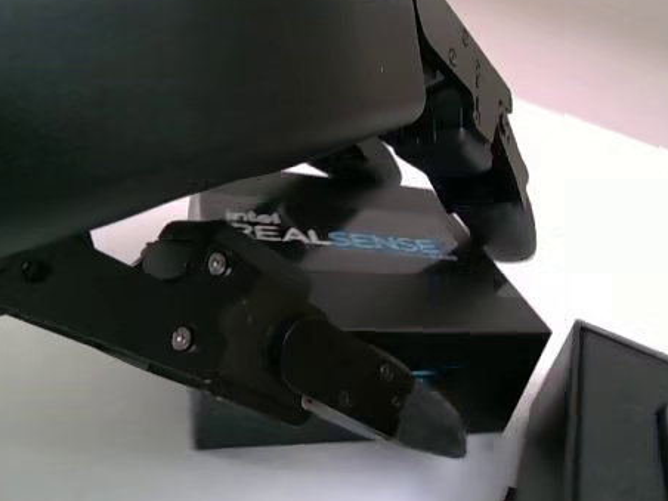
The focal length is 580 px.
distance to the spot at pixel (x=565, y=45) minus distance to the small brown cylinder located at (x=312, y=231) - not visible
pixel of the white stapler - no white stapler visible
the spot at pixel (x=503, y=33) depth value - 47.0 cm
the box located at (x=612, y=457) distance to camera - 11.2 cm
